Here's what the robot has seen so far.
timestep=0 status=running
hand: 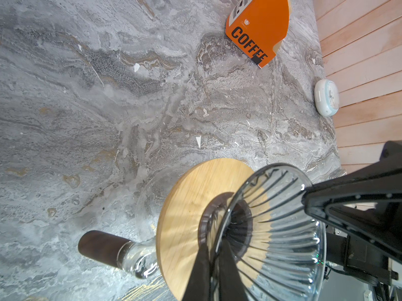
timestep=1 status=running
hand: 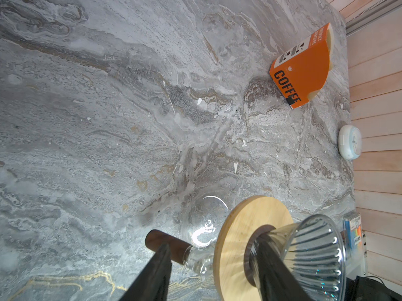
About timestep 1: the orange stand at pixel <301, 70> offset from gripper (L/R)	right: 7.2 inches
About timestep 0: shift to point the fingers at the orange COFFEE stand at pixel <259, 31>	right: 3.5 inches, up: 5.5 inches
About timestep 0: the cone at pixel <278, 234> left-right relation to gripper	right
